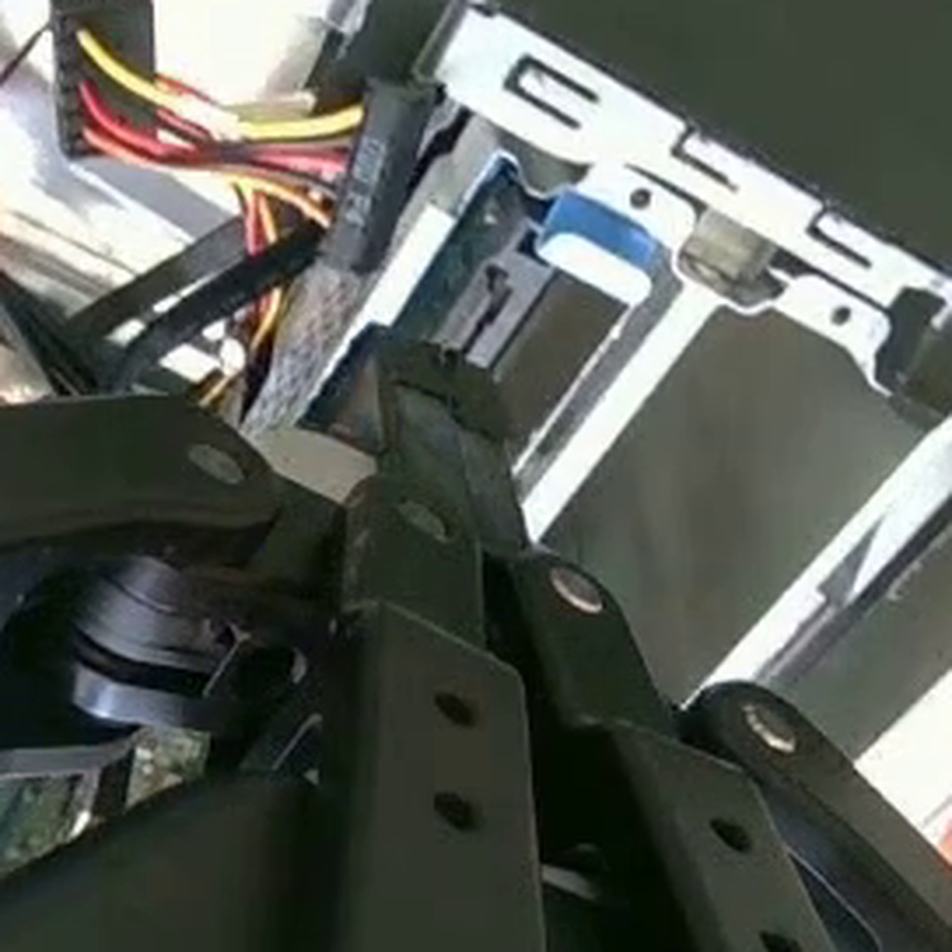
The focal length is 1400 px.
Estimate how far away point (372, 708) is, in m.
0.087
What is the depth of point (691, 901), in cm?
8.5
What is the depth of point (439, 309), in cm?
21.6
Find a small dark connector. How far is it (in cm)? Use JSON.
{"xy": [397, 106], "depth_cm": 16.8}
